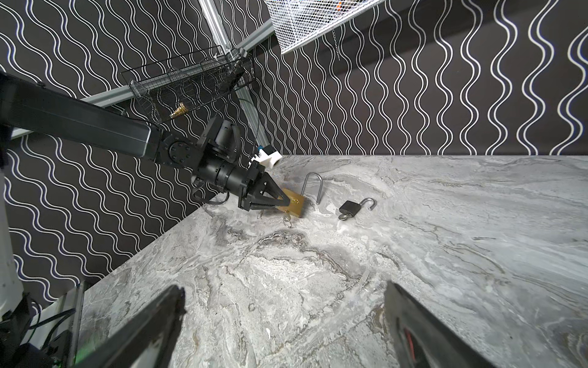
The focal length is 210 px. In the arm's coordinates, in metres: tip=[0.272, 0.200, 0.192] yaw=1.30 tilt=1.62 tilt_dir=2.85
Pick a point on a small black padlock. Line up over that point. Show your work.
Small black padlock: at (350, 208)
Where the gripper would land: below the image
Offset right in the image ≈ 0.083 m
Offset up in the image ≈ 0.276 m
Image right, in the arm's axes = (cos(yaw), sin(yaw)) = (cos(1.30), sin(1.30)) = (0.267, 0.964)
Image up, in the arm's axes = (-sin(yaw), cos(yaw)) = (-0.964, 0.267)
Move = offset right × image right + offset up × image up = 0.083 × (0.267, 0.964) + 0.276 × (-0.964, 0.267) = (-0.244, 0.154) m
New position = tip + move = (0.272, 0.200) + (-0.244, 0.154) = (0.028, 0.354) m
Distance to move = √((-0.244)² + 0.154²) = 0.289 m
Already lined up (within 0.02 m)? 0.289 ≥ 0.02, so no
